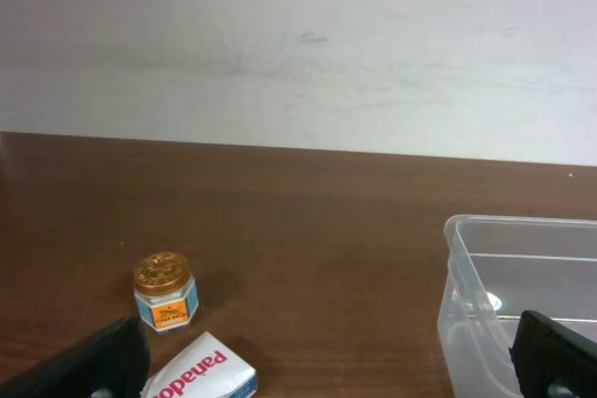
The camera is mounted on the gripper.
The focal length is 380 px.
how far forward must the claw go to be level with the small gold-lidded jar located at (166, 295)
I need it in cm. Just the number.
14

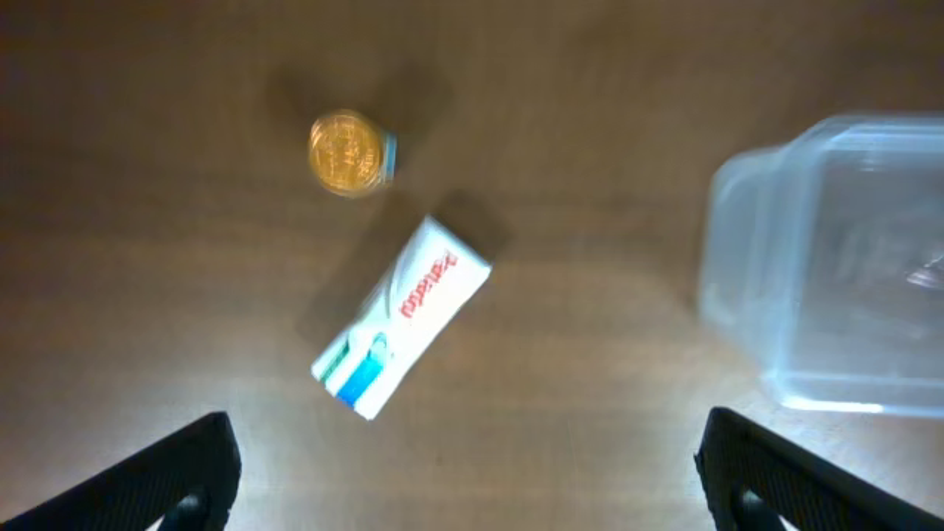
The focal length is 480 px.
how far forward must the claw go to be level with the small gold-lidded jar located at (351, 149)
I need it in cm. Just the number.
18

